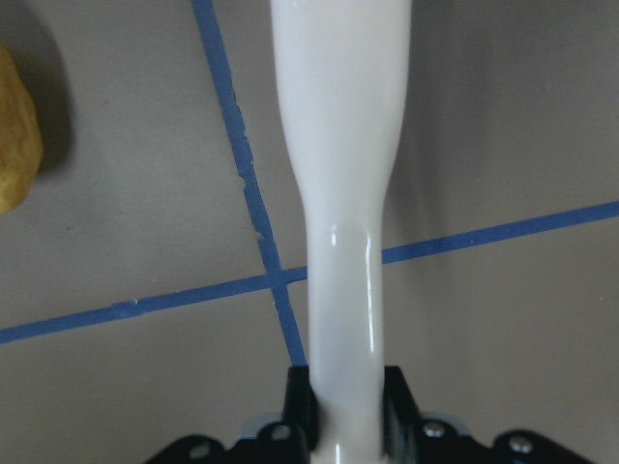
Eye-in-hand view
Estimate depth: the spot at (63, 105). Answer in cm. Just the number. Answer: 22.9
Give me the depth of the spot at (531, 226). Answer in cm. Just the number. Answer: 26.6
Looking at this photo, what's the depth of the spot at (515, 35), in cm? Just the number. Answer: 22.4
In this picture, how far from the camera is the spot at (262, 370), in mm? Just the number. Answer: 299
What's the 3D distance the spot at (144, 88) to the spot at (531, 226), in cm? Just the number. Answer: 23.0
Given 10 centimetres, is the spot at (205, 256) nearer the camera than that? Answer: No
